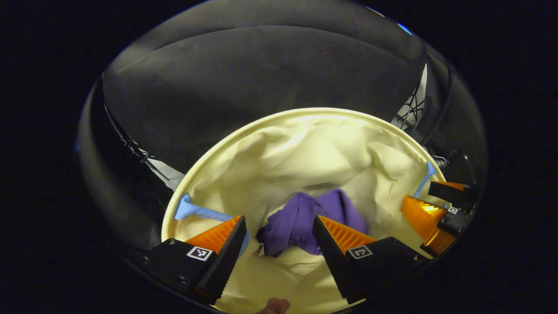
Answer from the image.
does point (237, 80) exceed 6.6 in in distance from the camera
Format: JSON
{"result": true}
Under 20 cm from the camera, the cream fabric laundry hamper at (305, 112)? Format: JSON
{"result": true}
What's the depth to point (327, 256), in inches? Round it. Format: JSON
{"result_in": 3}
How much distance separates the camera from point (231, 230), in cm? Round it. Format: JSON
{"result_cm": 11}
